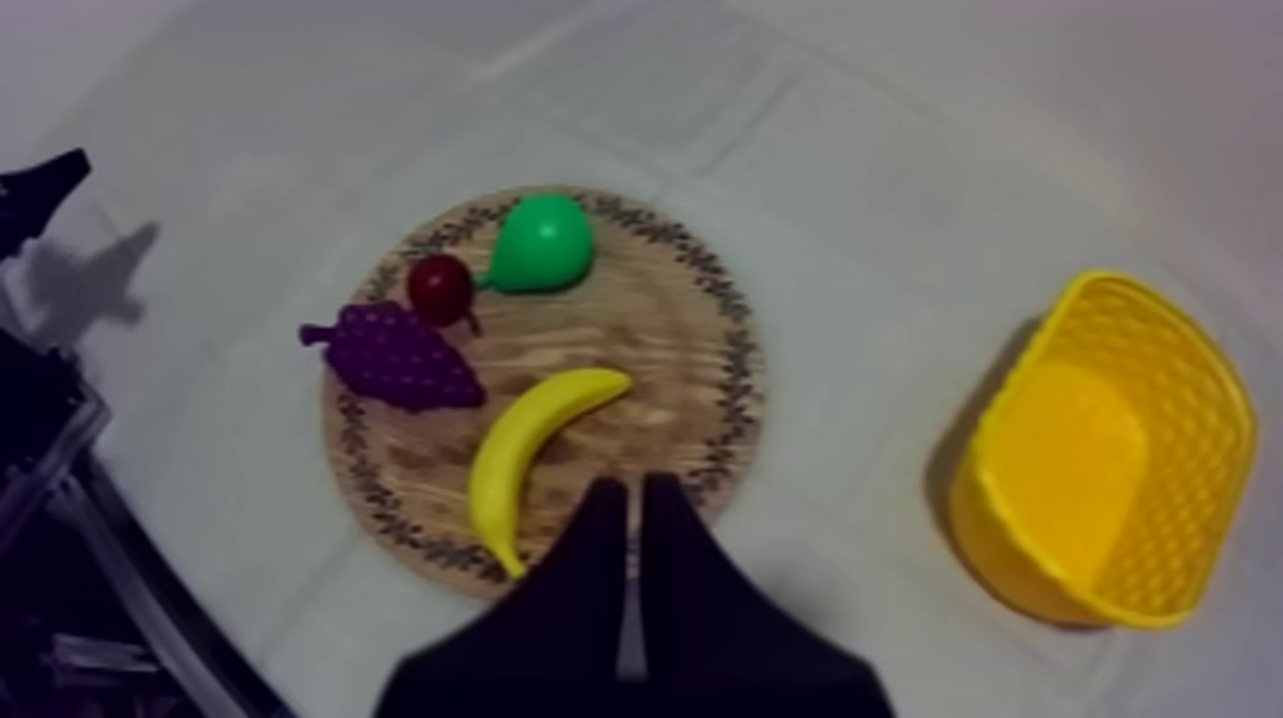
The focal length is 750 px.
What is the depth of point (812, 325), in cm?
52.0
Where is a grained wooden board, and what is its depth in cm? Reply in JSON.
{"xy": [652, 319], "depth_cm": 51.5}
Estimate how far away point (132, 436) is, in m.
0.476
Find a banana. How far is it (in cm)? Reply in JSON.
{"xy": [577, 390], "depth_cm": 46.1}
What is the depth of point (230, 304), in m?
0.524
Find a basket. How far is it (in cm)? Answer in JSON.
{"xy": [1106, 463], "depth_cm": 47.6}
